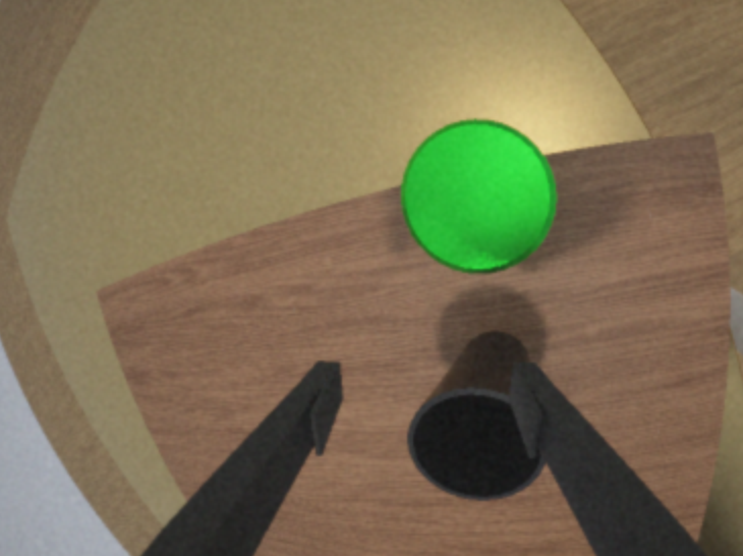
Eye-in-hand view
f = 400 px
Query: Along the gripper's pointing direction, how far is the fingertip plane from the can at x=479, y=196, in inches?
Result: Roughly 3.2 inches
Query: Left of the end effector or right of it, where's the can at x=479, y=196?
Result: Right
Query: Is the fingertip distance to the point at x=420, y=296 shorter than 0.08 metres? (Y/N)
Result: N
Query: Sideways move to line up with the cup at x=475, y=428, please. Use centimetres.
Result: 2.9 centimetres right
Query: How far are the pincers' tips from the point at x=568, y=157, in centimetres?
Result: Roughly 16.0 centimetres
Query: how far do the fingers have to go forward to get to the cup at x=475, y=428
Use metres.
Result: Roughly 0.070 metres
